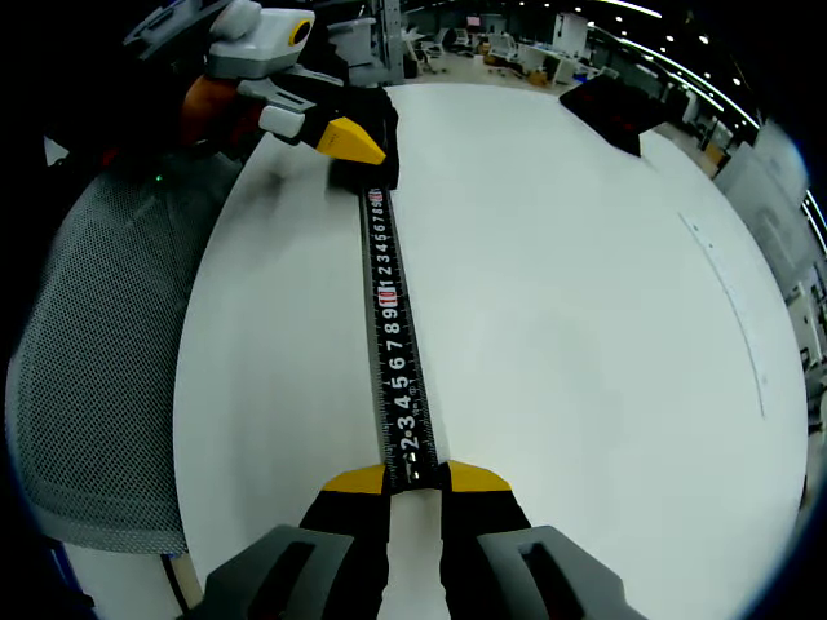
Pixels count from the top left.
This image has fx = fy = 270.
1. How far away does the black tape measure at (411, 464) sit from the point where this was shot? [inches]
About 4.1 in.
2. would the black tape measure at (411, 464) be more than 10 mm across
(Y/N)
Y.
